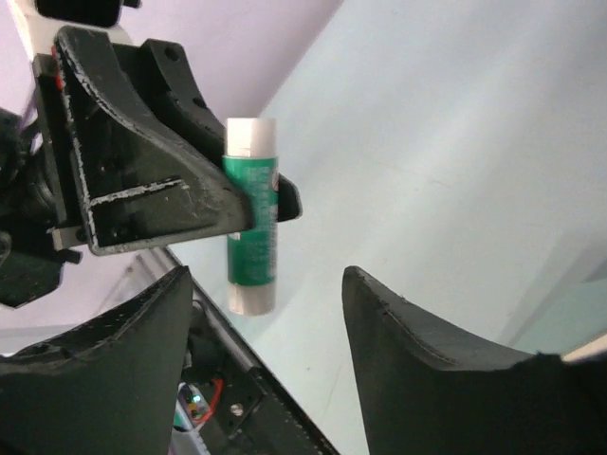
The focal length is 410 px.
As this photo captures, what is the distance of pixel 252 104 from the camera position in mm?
780

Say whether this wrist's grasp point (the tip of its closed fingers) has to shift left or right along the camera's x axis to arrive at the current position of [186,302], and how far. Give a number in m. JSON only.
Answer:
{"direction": "left", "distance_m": 0.024}

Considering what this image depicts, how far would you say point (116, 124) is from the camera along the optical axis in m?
0.16

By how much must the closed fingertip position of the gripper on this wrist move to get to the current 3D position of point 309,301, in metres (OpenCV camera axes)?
(0.020, 0.077, 0.372)

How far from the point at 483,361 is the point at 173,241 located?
0.12m

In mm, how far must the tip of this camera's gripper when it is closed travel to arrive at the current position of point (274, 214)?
23

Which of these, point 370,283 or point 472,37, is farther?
point 472,37

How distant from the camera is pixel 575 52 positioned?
0.48 m

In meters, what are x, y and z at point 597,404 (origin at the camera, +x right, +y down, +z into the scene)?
(0.027, 0.017, 0.041)

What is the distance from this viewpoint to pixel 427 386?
7.1 cm

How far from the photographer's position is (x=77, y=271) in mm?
699

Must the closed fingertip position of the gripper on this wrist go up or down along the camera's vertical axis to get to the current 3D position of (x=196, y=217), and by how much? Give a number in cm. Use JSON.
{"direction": "up", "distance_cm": 2.1}

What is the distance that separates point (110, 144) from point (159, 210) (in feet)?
0.14

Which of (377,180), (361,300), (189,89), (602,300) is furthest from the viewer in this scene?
(377,180)

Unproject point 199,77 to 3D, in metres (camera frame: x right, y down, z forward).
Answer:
(-0.180, -0.260, 0.691)

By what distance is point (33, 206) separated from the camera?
238 millimetres

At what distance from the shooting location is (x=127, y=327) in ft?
0.28

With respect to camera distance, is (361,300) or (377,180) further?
(377,180)

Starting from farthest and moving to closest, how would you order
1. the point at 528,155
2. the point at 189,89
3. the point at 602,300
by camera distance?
the point at 528,155 > the point at 602,300 > the point at 189,89

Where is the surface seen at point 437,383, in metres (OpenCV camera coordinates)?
(0.021, 0.025, 0.066)

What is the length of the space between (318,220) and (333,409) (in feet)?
0.79

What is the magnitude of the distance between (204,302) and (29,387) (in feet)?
1.94

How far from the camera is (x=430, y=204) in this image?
0.49m

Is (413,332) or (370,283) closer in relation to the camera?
(413,332)

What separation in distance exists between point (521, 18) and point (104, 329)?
0.62 meters

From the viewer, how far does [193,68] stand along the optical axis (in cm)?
67.7

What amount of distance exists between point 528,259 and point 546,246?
19mm
